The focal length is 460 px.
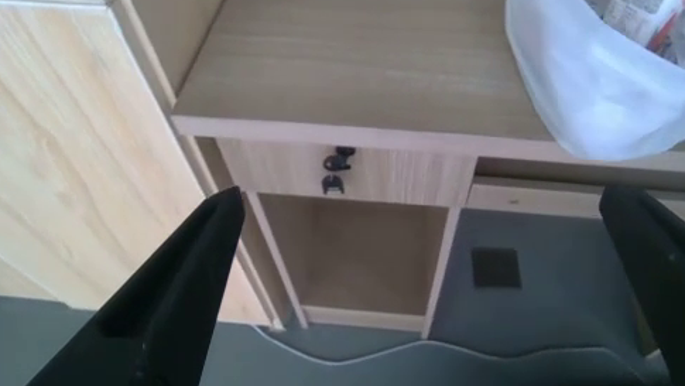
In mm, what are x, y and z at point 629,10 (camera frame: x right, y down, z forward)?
(288, -183, 465)

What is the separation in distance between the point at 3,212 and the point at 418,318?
751 mm

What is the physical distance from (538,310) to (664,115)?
0.819m

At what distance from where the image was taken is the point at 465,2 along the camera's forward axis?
0.600 meters

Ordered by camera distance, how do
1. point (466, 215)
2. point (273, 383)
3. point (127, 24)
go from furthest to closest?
point (466, 215), point (273, 383), point (127, 24)

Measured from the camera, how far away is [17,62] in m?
0.488

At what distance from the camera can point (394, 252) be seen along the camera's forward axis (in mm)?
1065

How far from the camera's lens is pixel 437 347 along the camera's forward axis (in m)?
1.052

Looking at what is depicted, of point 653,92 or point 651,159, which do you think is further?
point 651,159

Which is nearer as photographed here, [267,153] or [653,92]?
[653,92]

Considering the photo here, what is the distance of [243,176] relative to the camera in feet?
1.941

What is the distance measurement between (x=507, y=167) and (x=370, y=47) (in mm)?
211

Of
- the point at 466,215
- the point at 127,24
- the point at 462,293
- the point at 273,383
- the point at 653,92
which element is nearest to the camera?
the point at 653,92

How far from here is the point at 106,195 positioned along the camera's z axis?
0.671 meters

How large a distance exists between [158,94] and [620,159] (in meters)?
0.448

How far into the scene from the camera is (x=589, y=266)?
114.4 centimetres

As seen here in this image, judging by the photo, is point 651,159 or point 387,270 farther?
point 387,270

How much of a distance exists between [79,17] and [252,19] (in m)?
0.206

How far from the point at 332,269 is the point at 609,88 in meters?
0.758

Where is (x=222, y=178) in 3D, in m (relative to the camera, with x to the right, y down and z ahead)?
(-0.156, -0.017, 0.638)

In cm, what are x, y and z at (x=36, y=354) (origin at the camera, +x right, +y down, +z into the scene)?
(-71.0, 37.5, 113.3)

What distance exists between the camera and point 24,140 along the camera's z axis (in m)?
0.590

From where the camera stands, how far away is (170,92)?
20.20 inches
